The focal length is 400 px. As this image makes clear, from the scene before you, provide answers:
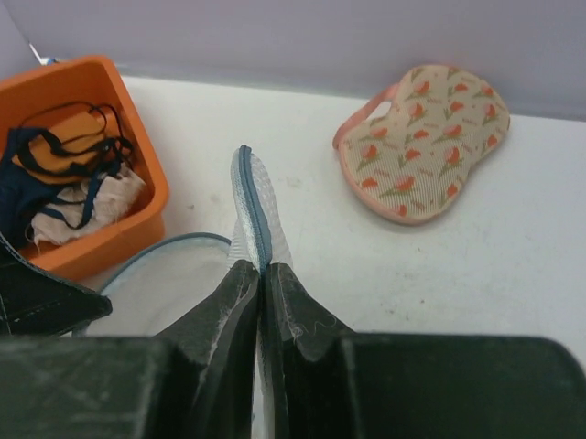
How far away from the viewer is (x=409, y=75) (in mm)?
651

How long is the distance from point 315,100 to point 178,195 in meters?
0.298

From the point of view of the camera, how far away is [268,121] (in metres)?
0.686

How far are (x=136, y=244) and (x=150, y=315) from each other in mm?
176

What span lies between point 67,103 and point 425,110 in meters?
0.570

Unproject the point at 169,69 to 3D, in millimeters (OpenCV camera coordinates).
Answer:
(-247, -300, 779)

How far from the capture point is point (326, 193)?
597 mm

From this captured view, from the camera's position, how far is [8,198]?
0.532 metres

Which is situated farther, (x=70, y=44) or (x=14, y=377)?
(x=70, y=44)

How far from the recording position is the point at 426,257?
53.4 centimetres

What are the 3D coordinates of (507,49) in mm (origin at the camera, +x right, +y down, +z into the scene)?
(325, -258, 619)

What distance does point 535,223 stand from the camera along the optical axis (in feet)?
1.828

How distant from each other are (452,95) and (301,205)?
29.1cm

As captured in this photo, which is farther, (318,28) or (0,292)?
(318,28)

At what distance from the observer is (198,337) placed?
0.246 feet

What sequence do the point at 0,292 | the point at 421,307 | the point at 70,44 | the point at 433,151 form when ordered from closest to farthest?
the point at 0,292 < the point at 421,307 < the point at 433,151 < the point at 70,44

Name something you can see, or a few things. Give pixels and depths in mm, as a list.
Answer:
- bag (425, 142): 576 mm

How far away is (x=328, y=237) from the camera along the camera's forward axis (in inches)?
21.90
